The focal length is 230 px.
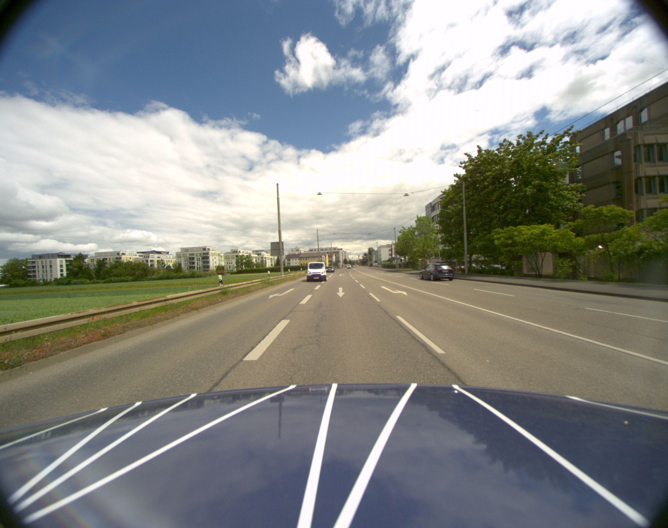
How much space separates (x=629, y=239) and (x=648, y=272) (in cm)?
255

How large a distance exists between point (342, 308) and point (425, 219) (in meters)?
38.8

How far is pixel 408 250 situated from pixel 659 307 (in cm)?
3742

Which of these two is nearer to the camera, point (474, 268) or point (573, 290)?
point (573, 290)

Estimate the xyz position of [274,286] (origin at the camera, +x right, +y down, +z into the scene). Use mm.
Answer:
(-4589, 1498, 17733)

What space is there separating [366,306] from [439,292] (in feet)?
18.3

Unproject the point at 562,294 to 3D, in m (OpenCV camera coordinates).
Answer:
(10.87, 1.32, 11.22)

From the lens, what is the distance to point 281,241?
24607mm

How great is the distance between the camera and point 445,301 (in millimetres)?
10034

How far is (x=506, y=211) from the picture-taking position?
25.3m

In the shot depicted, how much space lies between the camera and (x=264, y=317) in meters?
7.86

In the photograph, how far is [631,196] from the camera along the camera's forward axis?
71.9ft

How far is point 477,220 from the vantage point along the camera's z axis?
2476 cm

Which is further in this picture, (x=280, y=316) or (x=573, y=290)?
(x=573, y=290)

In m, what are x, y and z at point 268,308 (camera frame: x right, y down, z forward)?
(-2.70, 1.70, 9.42)

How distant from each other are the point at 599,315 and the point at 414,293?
270 inches

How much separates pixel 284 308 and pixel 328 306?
1.76 m

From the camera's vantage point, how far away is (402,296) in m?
11.9

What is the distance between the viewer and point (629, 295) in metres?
9.28

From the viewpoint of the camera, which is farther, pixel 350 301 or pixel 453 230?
pixel 453 230

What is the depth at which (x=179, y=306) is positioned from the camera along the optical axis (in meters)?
8.16

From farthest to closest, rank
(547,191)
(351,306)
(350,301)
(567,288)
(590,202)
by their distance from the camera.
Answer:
(590,202)
(547,191)
(567,288)
(350,301)
(351,306)

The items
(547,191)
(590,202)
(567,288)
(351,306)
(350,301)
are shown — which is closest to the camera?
(351,306)
